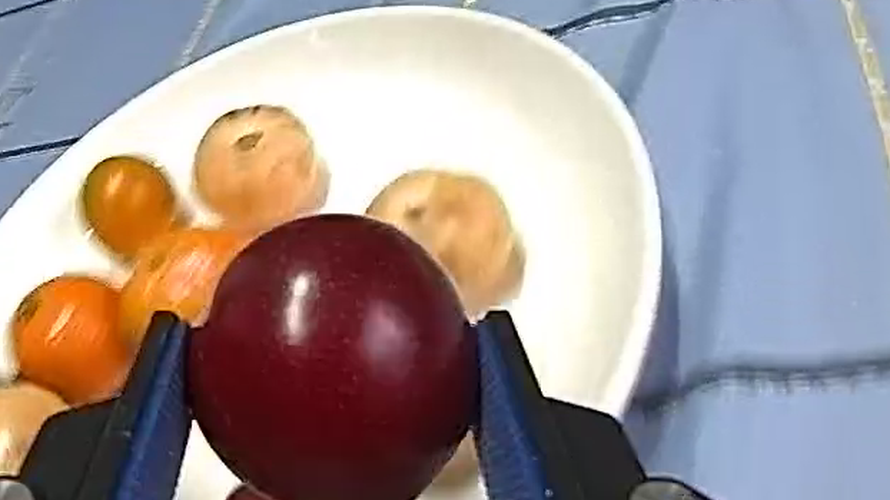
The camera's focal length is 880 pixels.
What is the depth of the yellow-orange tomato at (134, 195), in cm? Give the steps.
Physical size ≈ 3.4 cm
Endpoints: (90, 230), (162, 174)
Size in the image = √((162 - 90)² + (230 - 174)²) = 91 px
Distance = focal length × physical size / size in the image = 880 × 3.4 / 91 = 32.9 cm
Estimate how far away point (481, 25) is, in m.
0.297
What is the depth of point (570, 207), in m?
0.245
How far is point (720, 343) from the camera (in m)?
0.208
